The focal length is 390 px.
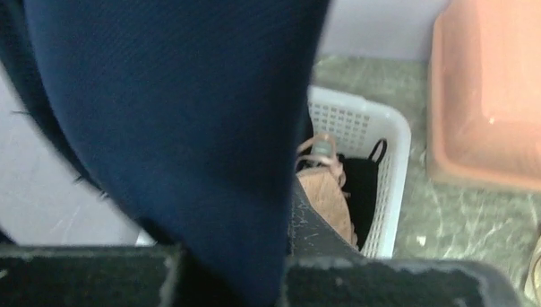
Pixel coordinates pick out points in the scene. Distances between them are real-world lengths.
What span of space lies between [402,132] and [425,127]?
128 millimetres

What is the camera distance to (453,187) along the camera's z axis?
51.2 centimetres

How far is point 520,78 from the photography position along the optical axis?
0.330 metres

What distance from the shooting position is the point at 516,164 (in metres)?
0.375

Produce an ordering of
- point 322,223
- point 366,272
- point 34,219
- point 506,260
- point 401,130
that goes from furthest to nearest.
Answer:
point 506,260 → point 401,130 → point 34,219 → point 322,223 → point 366,272

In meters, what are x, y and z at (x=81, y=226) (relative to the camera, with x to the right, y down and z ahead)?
(-0.181, 0.070, 0.389)

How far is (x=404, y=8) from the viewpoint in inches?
19.21

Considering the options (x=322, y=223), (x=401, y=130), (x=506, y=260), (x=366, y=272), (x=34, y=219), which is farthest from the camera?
(x=506, y=260)

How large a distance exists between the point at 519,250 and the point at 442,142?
0.640 ft

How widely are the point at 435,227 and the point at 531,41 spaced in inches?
10.16

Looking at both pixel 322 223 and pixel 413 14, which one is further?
pixel 413 14

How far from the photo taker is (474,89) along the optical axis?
350 millimetres

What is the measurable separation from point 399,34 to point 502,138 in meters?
0.251

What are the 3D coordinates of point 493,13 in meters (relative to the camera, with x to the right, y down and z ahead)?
(0.219, -0.137, 0.356)

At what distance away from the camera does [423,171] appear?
524 millimetres

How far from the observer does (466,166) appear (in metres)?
0.403

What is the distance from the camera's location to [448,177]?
45.7cm

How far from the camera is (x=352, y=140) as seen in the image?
510mm

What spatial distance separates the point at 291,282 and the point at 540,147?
0.396m

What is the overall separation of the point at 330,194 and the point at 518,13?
0.263m

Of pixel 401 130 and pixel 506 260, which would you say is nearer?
pixel 401 130

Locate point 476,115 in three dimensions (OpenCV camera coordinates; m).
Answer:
(0.190, -0.035, 0.342)

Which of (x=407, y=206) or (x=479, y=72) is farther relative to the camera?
(x=407, y=206)
